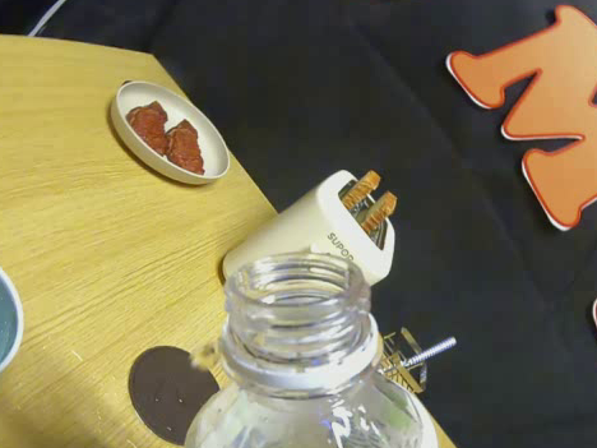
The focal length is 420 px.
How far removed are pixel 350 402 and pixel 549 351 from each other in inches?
27.86

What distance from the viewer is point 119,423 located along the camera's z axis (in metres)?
0.256

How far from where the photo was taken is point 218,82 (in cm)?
74.3

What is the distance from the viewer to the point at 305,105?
0.693 m

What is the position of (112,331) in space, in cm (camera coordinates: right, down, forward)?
(-15.9, 9.7, 32.0)

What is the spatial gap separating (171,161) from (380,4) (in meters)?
0.460

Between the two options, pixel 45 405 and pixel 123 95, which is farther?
pixel 123 95

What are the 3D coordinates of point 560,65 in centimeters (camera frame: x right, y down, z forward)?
(40.4, -31.6, 53.1)

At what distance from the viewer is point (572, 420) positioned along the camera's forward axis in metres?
0.606

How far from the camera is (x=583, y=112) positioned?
1.745 ft

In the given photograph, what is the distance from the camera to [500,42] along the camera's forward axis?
22.07 inches

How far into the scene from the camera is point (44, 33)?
2.745 ft

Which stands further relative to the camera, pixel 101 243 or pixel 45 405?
pixel 101 243

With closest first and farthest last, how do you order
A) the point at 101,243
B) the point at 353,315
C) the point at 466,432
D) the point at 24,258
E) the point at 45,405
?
the point at 353,315 < the point at 45,405 < the point at 24,258 < the point at 101,243 < the point at 466,432

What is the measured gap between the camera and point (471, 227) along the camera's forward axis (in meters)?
0.625

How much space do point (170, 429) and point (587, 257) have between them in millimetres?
656

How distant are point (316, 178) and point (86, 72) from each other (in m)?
0.445

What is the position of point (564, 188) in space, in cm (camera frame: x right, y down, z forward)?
(41.1, -8.3, 56.2)

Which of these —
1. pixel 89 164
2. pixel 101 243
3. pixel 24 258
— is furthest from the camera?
pixel 89 164

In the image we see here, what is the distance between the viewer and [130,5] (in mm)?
775

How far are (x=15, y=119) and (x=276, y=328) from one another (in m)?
0.483

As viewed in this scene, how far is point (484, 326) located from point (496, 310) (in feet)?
0.127
